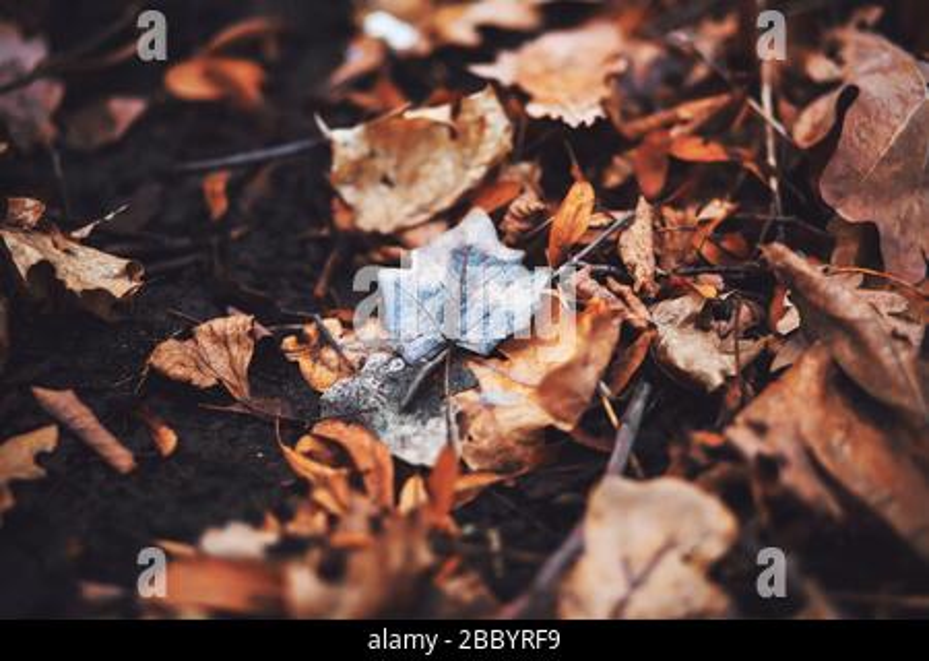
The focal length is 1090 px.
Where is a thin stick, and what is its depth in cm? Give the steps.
Pixel: (577, 533)
Opposite edges: (517, 618), (651, 387)
Size in pixels = √((651 − 517)² + (618 − 387)²) = 267 px
Real size ≈ 7.8 cm
Depth = focal length × real size ÷ size in pixels = 1090 × 7.8 ÷ 267 = 31.8 cm
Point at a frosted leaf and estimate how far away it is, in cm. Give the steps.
Pixel: (459, 292)
Opposite edges: (382, 321), (548, 269)
Size in pixels = √((548 − 382)² + (321 − 269)²) = 174 px
Real size ≈ 6.1 cm
Depth = focal length × real size ÷ size in pixels = 1090 × 6.1 ÷ 174 = 38.2 cm
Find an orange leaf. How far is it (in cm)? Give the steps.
Pixel: (570, 219)
Opposite edges: (552, 265), (589, 182)
Size in pixels = √((589 − 552)² + (265 − 182)²) = 91 px
Real size ≈ 3.3 cm
Depth = focal length × real size ÷ size in pixels = 1090 × 3.3 ÷ 91 = 39.5 cm
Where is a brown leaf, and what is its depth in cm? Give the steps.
Pixel: (418, 162)
Opposite edges: (339, 195), (508, 120)
Size in pixels = √((508 − 339)² + (195 − 120)²) = 185 px
Real size ≈ 7.3 cm
Depth = focal length × real size ÷ size in pixels = 1090 × 7.3 ÷ 185 = 43.0 cm
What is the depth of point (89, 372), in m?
0.38
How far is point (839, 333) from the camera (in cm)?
34.1
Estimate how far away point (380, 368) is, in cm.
37.3
